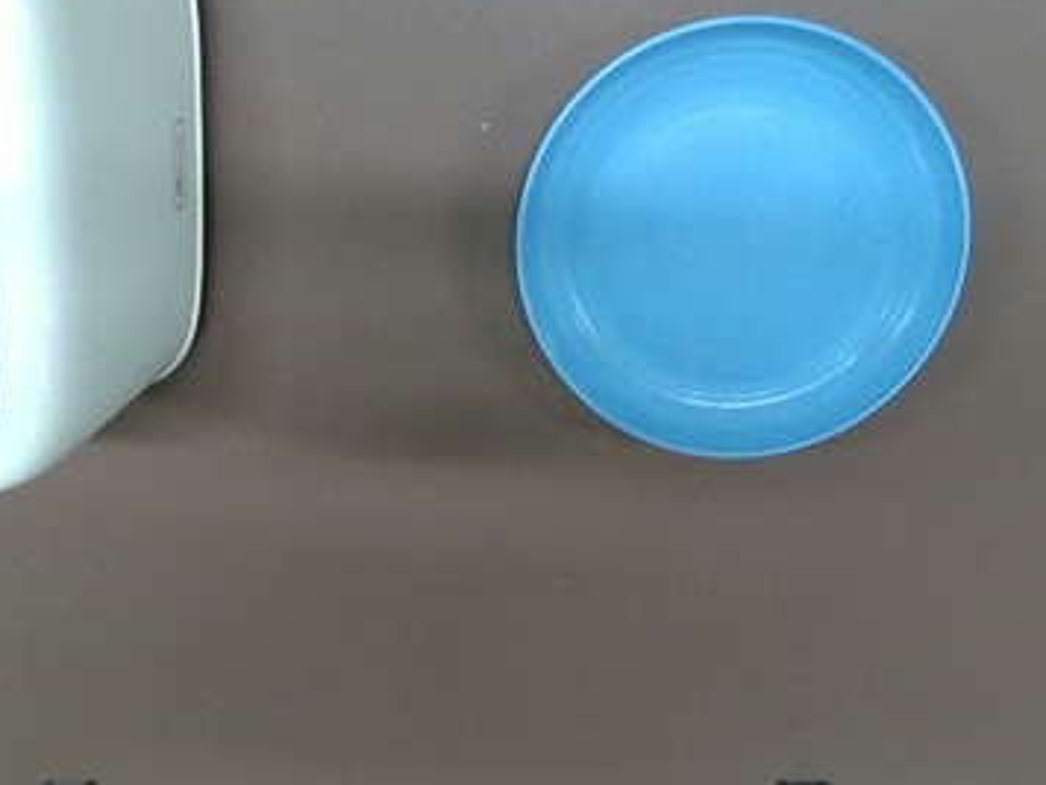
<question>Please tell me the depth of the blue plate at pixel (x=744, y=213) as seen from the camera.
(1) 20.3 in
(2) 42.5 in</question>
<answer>(1)</answer>
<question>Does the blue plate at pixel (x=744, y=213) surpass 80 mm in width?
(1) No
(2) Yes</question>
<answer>(2)</answer>
